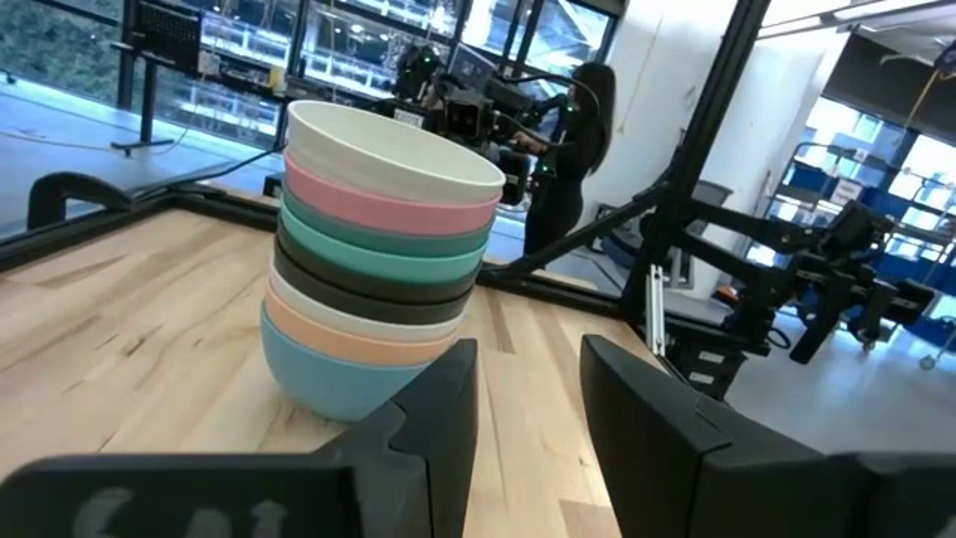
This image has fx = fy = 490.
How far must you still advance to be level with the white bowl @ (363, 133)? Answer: 27.3 cm
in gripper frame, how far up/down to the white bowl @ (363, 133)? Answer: Up by 3.1 cm
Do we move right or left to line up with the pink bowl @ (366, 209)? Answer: Left
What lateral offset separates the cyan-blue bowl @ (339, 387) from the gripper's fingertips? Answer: Left by 10.8 cm
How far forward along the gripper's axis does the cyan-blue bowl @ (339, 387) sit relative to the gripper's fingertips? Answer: 18.4 cm
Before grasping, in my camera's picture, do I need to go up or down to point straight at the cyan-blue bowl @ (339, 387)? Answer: Down
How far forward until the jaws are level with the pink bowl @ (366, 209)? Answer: 16.9 cm
